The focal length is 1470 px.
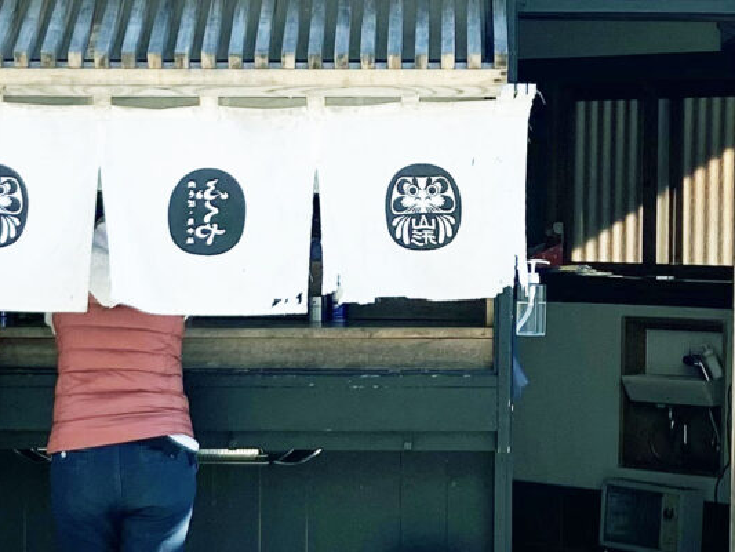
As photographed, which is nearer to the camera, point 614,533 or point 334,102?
point 334,102

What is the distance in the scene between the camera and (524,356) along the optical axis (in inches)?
374

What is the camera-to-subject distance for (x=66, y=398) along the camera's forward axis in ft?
18.9

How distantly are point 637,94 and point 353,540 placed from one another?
12.8 feet

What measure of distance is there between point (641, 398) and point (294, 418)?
3.35 meters

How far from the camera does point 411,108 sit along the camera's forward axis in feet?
20.1

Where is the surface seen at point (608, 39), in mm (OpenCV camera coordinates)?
(1533, -1503, 9366)

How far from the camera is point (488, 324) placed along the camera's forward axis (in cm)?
670

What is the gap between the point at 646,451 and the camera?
30.4 feet

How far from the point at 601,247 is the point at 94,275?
4515mm

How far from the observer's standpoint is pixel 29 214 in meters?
5.96

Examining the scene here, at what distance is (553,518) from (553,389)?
2.72ft

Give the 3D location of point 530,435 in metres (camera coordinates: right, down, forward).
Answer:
(1.06, 1.03, 9.55)

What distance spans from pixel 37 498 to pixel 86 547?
4.71 feet

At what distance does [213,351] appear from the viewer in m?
6.71

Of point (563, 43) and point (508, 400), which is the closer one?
point (508, 400)

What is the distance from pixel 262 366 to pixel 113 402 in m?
1.12

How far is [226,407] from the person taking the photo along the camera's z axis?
6.52m

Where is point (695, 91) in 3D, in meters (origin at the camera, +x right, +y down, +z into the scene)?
(2.06, -1.16, 9.29)

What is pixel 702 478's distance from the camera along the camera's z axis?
29.6 feet

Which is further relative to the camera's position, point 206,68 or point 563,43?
point 563,43
